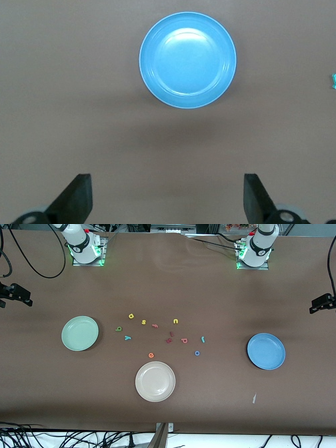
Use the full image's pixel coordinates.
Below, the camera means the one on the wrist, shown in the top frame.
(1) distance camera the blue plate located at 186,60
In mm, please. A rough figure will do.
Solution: 541 mm
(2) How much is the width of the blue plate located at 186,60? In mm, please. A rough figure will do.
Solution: 199 mm
